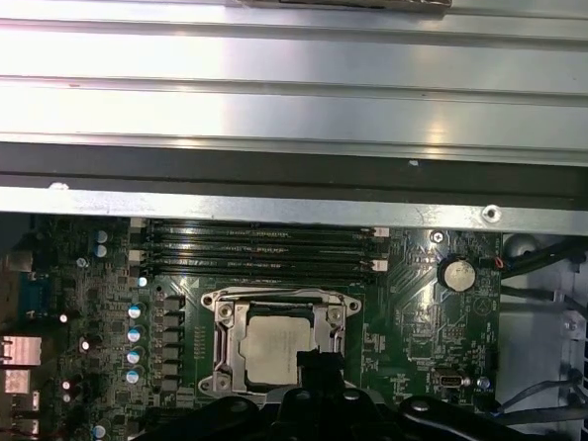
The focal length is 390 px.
[request] depth check: the point at x=358, y=290 vs the point at x=320, y=385, which is farther
[reply] The point at x=358, y=290.
[request] Kindly provide the distance between the point at x=431, y=380 and the point at x=71, y=409.
[reply] 23.7 cm.
[request] Can you tell how far the point at x=71, y=409 is from the camera?
[reply] 25.5 cm.
[request] Does the point at x=324, y=264 fall at a range of less than 10 cm from the camera?
[reply] No.
[request] What is the distance between the camera and the point at x=44, y=431?
[reply] 24.7 cm.
[request] I want to know how far the point at x=447, y=381 is from the camera.
[reply] 24.8 cm.
[request] From this vantage point, how far off is the point at x=431, y=380?
[reply] 25.8 cm.
[request] In the actual world, the point at x=358, y=290 is how far from the point at x=320, y=385?
[reply] 13.2 cm.
